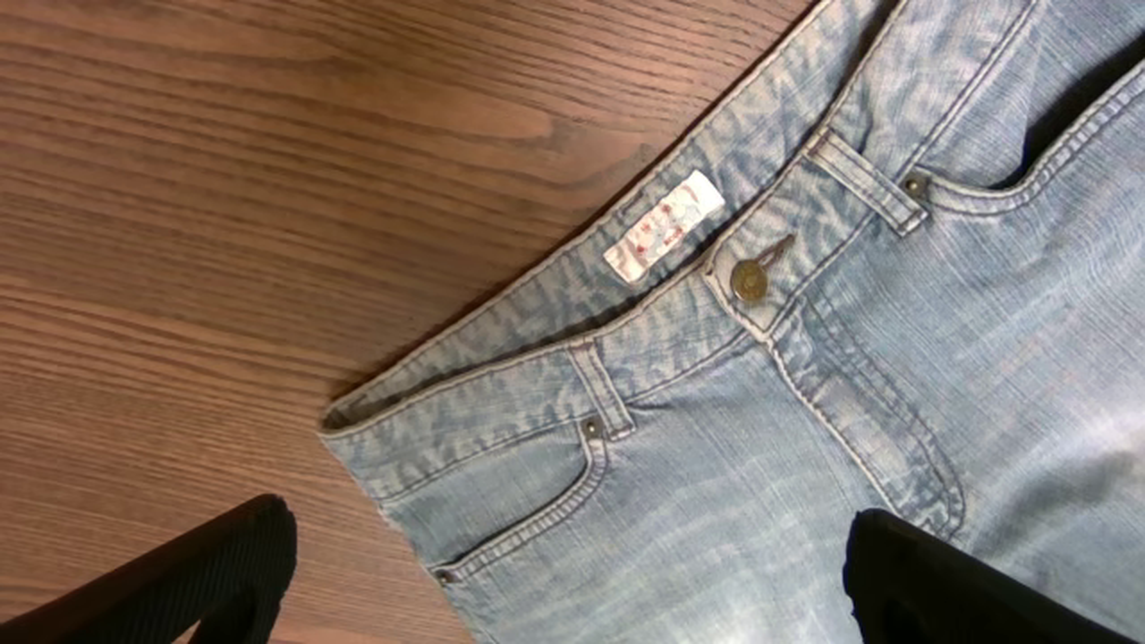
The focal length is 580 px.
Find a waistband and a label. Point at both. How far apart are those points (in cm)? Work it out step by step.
Waistband: pixel (716, 305), depth: about 25.5 cm
Label: pixel (662, 222), depth: about 24.1 cm
Offset across the image: about 4.2 cm
Depth offset = 25.5 - 24.1 = 1.4 cm
Distance = sqrt(offset across the image^2 + depth offset^2) = sqrt(4.2^2 + 1.4^2) = 4.4 cm
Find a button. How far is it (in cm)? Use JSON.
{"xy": [750, 276], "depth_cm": 25.1}
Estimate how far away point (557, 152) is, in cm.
23.0
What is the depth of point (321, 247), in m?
0.239
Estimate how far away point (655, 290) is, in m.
0.251
